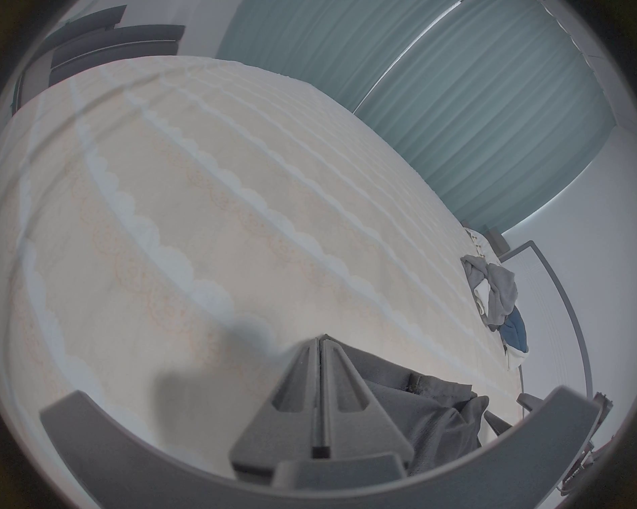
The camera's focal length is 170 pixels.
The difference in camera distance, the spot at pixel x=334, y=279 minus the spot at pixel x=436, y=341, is -4 cm.
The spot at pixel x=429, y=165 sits 114 cm from the camera.
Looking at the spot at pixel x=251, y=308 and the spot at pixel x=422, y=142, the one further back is the spot at pixel x=422, y=142.
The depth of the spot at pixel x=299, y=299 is 11 cm.
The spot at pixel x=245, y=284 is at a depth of 10 cm.
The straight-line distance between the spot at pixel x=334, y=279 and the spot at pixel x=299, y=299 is 4 cm.
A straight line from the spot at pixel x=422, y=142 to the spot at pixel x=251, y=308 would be 155 cm long.
